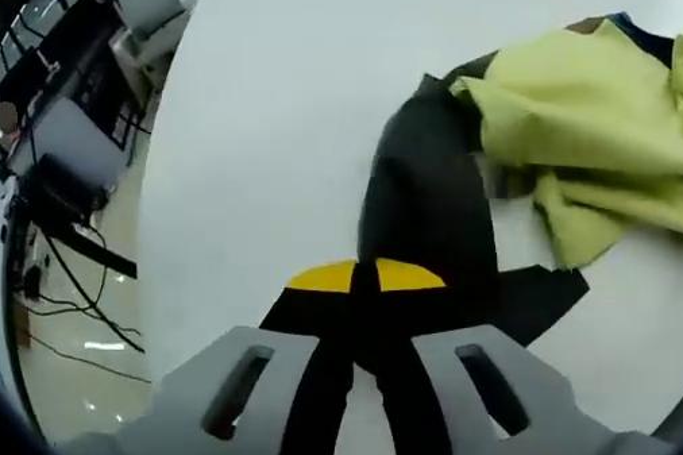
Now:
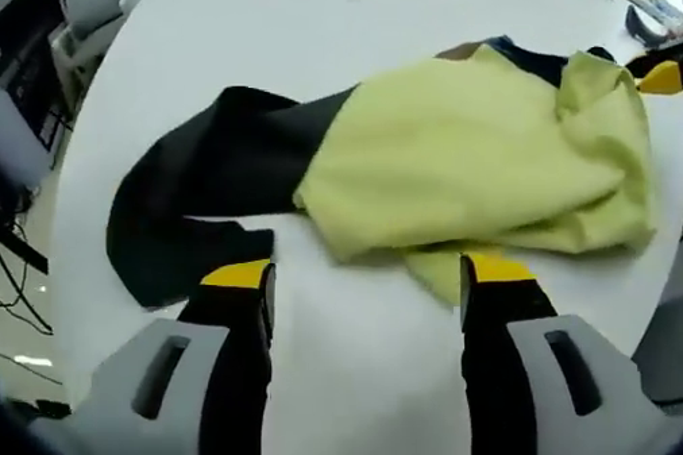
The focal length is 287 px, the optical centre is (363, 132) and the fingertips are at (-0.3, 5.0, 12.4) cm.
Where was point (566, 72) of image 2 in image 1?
[674, 52]
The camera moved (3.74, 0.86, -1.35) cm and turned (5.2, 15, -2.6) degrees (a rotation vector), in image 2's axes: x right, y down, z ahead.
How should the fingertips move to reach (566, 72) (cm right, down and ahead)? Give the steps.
In image 1: (674, 52)
Lens distortion: too large to triangulate
Depth by eye ≈ 23.8 cm
Right of the camera ≈ 21.0 cm
Down from the camera ≈ -6.3 cm
Offset = (right, down, depth) - fingertips = (21.0, -6.3, 23.8) - (-0.3, 5.0, 12.4) = (21.3, -11.3, 11.4) cm
If I closed now, would that point be between the fingertips? no
